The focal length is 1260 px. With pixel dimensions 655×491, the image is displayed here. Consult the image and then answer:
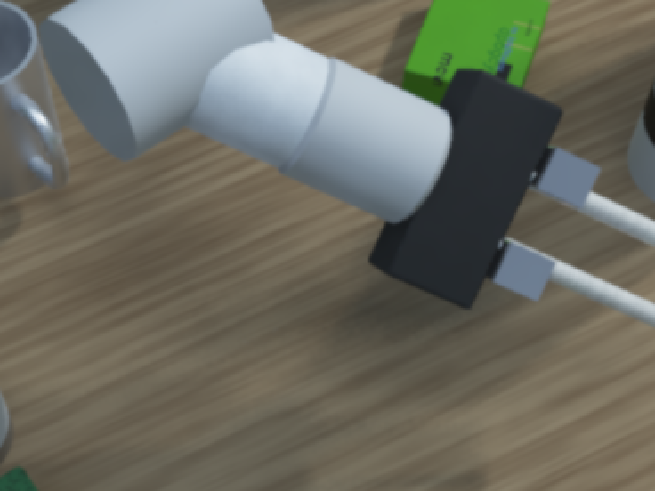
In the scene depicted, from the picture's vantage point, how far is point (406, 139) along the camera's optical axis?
552mm

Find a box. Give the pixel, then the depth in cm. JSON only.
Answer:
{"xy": [474, 36], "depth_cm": 80.0}

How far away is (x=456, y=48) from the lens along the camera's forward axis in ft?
2.604

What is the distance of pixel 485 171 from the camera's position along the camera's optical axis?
572 mm

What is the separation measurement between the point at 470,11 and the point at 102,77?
14.24 inches

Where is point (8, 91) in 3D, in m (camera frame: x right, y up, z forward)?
(-0.175, 0.085, 0.683)

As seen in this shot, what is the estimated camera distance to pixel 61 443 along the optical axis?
67.2cm

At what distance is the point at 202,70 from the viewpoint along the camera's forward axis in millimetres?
525

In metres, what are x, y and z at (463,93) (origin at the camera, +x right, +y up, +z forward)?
(0.061, 0.068, 0.574)

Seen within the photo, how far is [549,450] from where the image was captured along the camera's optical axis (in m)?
0.680

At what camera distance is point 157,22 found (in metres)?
0.514

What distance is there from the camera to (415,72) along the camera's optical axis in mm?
783
